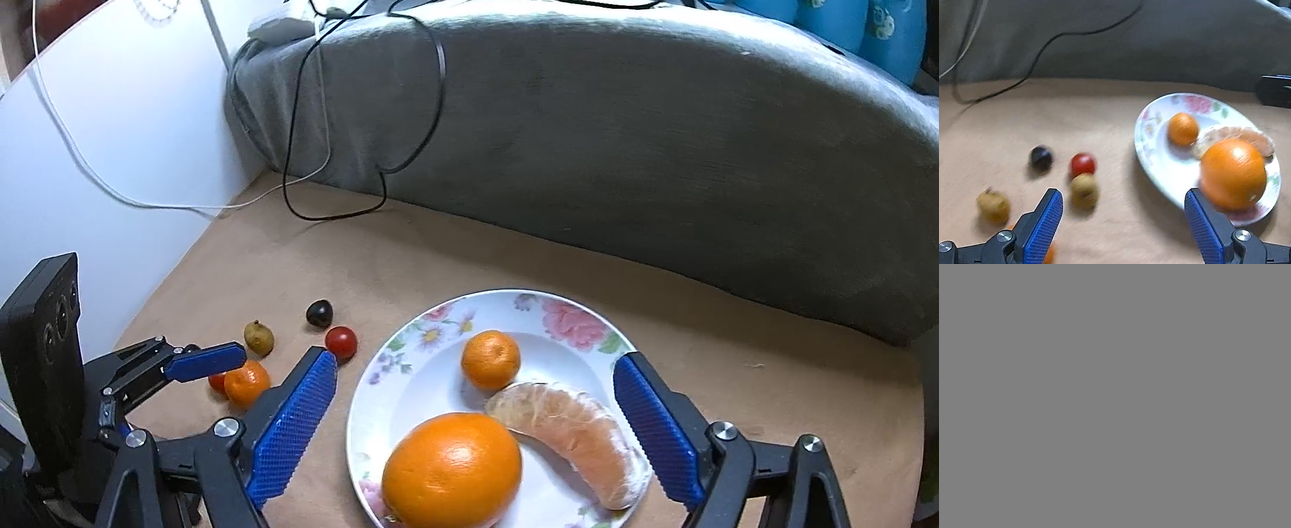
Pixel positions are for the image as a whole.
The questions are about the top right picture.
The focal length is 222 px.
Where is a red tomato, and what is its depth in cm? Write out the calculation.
Pixel: (1083, 164)
Edges: (1070, 166), (1095, 161)
Size in the image = √((1095 − 1070)² + (166 − 161)²) = 25 px
True size ≈ 2.3 cm
Distance = focal length × true size ÷ size in the image = 222 × 2.3 ÷ 25 = 20.4 cm
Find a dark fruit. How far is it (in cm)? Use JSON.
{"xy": [1041, 158], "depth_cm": 19.0}
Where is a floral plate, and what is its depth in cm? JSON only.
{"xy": [1150, 143], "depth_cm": 21.8}
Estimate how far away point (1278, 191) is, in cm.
18.9
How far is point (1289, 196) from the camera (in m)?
0.22
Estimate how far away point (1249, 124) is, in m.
0.26
